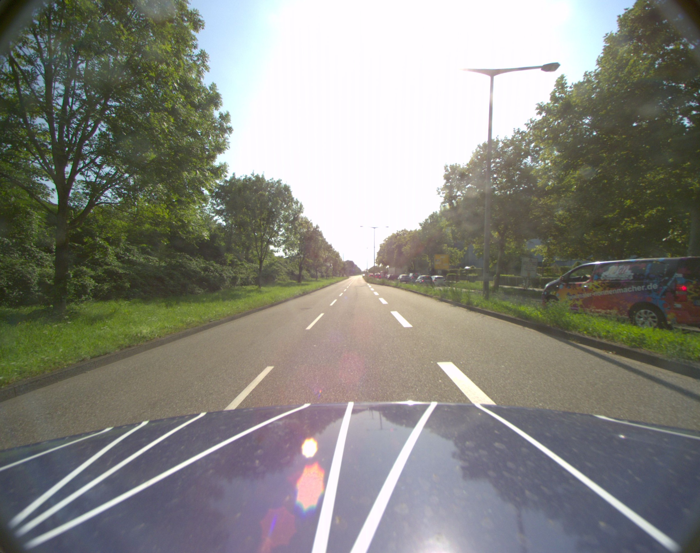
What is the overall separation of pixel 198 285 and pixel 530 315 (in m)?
18.1

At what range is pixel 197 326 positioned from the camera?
7832mm

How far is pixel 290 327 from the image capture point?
8.08 meters

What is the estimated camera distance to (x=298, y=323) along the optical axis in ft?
29.1

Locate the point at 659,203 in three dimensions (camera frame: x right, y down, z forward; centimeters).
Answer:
(1430, -351, 1140)

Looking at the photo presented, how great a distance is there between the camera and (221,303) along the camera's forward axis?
42.6ft

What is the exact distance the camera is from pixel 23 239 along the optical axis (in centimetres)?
1095

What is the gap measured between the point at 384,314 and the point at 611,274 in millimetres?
7795

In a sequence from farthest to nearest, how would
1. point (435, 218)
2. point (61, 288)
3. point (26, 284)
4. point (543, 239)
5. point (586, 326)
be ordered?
point (435, 218) → point (543, 239) → point (26, 284) → point (61, 288) → point (586, 326)

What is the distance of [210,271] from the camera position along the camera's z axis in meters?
20.4

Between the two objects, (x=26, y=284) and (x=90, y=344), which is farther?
(x=26, y=284)

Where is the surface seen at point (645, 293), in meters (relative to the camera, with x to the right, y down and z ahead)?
(7.44, 0.35, 6.22)

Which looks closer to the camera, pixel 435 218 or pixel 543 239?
pixel 543 239

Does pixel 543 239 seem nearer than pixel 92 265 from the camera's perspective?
No

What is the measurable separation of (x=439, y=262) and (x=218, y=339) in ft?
138

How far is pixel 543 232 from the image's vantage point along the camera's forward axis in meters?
21.9

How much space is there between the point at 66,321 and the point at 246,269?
72.5 feet

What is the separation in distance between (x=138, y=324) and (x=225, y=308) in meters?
3.70

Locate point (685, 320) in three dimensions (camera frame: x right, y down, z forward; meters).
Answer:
(7.41, 0.93, 5.46)

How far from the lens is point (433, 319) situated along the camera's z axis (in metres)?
8.80

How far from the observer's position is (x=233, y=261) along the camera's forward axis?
24.6 meters

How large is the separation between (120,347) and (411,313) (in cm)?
899

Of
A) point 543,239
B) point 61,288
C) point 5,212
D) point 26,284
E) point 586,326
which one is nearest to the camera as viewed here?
point 586,326
